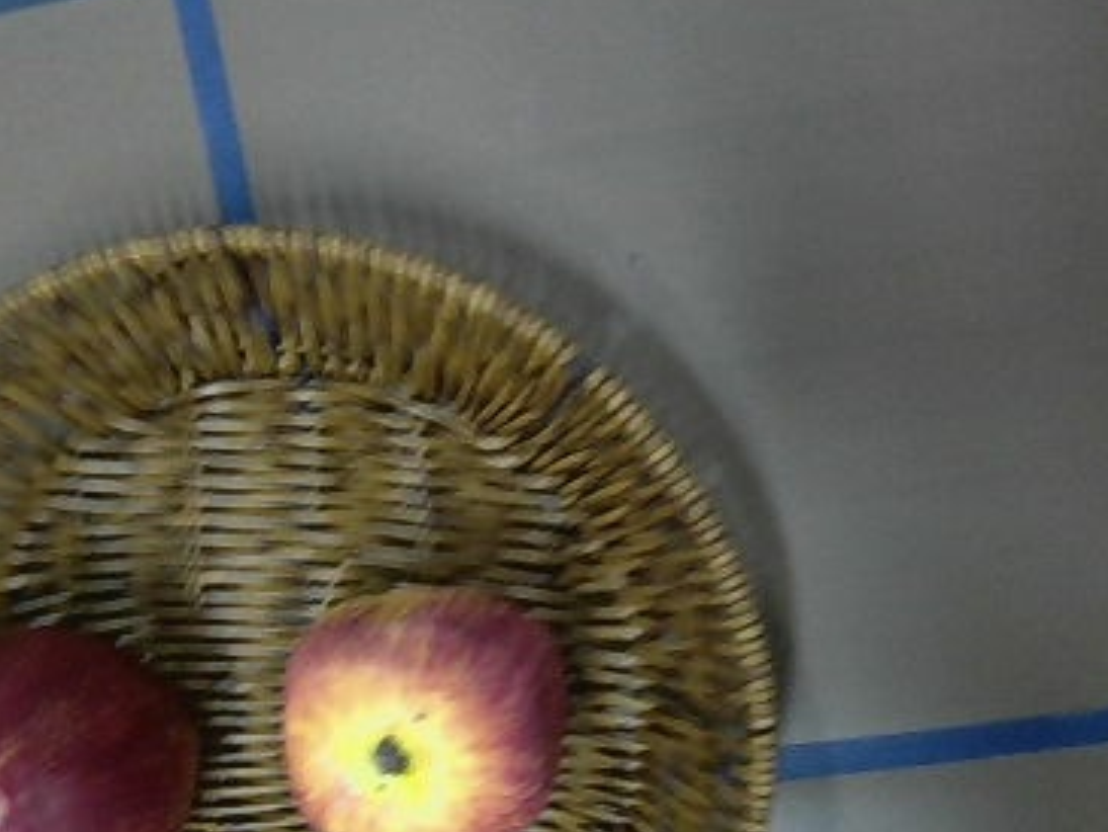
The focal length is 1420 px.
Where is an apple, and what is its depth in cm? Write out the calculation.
Location: (423, 687)
Edge pixels: (286, 724), (563, 724)
Size in the image = 563 - 286 = 277 px
Physical size ≈ 6.4 cm
Distance = focal length · physical size / size in the image = 1420 · 6.4 / 277 = 32.8 cm
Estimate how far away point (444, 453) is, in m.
0.375
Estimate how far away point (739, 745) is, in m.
0.350
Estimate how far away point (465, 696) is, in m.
0.323
